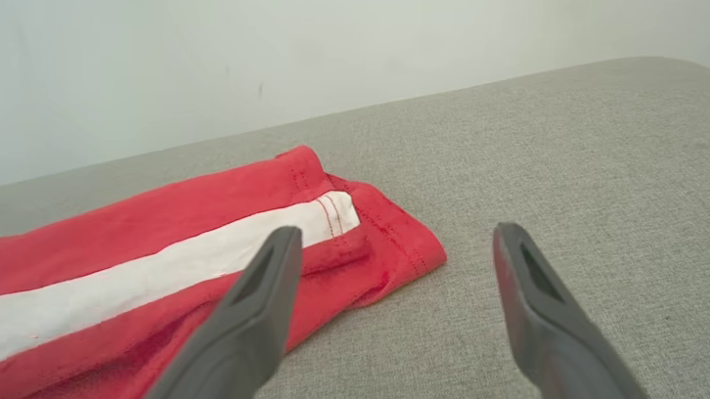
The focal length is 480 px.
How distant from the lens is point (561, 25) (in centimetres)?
62.4

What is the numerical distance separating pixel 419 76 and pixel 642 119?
36.1cm

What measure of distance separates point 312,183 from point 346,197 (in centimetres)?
3.5

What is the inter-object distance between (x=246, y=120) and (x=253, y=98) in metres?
0.035

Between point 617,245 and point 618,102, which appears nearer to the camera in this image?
point 617,245

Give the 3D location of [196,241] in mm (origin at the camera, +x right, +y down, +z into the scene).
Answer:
(-81, 22, 254)

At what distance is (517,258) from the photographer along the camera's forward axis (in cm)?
9.5

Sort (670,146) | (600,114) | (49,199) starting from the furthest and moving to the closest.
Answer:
(49,199) > (600,114) > (670,146)

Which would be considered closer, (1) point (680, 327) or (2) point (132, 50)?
(1) point (680, 327)

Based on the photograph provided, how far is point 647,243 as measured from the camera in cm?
23.3

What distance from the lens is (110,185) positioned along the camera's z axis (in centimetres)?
45.2

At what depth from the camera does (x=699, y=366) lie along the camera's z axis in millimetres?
175

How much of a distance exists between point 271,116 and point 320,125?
237mm

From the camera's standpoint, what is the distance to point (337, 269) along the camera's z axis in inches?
9.71

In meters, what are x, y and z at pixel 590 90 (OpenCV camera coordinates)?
(0.214, -0.100, 0.416)

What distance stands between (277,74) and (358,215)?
45.3 centimetres

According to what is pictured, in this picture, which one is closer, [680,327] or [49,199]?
[680,327]

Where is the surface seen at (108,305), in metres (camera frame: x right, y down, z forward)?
(-0.112, 0.048, 0.226)

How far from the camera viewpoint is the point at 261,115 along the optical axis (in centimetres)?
69.4

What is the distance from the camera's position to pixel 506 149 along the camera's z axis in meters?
0.341

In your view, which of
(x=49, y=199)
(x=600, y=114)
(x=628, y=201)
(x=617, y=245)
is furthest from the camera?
(x=49, y=199)

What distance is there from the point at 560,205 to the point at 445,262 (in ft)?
0.269

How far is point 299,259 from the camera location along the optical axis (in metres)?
0.108
